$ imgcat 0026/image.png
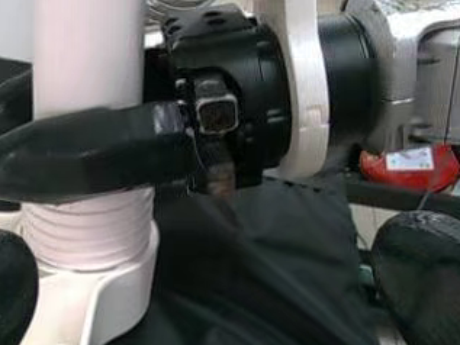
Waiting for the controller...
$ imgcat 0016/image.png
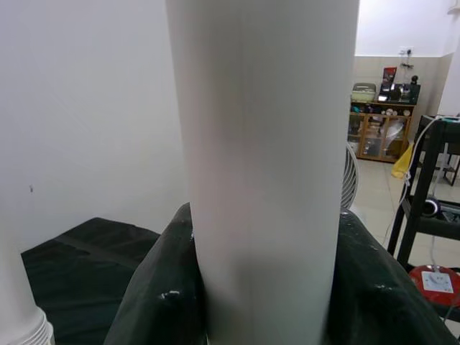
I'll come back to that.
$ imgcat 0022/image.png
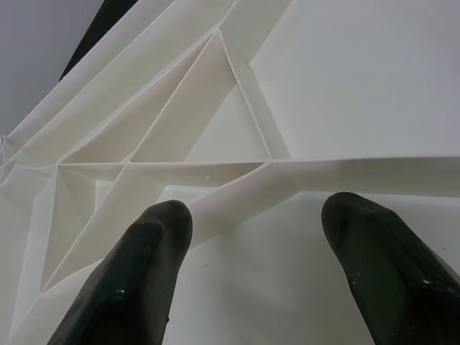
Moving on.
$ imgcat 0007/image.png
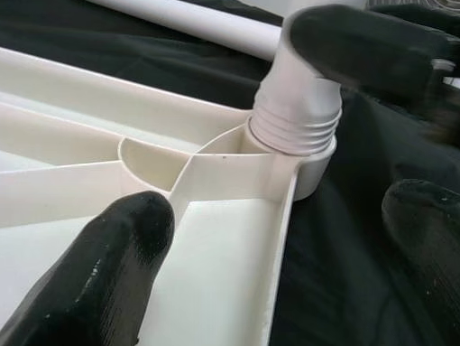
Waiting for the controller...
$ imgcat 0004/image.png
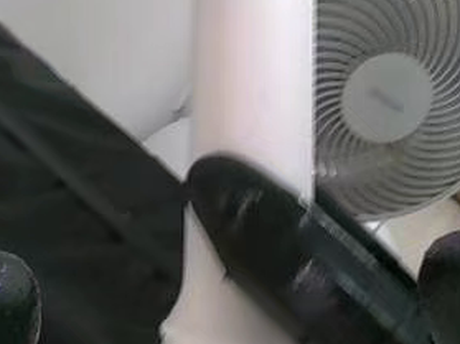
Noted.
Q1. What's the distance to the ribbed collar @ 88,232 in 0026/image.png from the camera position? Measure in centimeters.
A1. 21.9 cm.

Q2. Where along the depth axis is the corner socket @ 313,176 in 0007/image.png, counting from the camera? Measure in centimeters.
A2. 21.6 cm.

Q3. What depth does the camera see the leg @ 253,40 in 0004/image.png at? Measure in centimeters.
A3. 20.7 cm.

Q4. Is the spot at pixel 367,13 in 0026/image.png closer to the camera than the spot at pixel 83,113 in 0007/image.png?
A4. Yes.

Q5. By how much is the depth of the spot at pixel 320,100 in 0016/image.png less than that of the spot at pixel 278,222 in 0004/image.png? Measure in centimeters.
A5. 12.4 cm.

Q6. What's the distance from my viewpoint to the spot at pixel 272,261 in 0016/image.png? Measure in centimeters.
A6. 5.6 cm.

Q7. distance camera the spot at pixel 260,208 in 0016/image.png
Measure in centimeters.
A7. 5.5 cm.

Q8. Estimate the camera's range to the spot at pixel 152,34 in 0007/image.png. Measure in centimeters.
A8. 36.3 cm.

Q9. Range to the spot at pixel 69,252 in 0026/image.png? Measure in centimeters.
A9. 22.2 cm.

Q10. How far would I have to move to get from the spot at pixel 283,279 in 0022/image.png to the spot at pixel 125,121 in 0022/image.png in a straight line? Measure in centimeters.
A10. 16.1 cm.

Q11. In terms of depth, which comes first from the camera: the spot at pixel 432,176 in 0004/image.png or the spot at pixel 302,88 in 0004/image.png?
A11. The spot at pixel 302,88 in 0004/image.png.

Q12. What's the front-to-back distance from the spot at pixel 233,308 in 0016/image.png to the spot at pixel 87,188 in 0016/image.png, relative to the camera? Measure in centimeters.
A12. 53.6 cm.

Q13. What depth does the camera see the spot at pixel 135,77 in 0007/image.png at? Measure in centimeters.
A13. 29.8 cm.

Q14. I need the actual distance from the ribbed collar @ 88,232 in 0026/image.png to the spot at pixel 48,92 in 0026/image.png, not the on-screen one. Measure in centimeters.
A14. 5.5 cm.

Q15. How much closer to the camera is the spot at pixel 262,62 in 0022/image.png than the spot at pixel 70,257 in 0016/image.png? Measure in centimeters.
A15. 32.2 cm.

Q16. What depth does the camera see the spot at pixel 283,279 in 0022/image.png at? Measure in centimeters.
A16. 11.5 cm.

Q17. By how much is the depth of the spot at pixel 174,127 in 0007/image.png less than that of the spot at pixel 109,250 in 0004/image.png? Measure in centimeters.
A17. 12.0 cm.

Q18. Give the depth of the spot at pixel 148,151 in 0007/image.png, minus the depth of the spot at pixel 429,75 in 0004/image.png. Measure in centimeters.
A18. -38.3 cm.

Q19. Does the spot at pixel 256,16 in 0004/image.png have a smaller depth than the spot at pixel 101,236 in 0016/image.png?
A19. Yes.

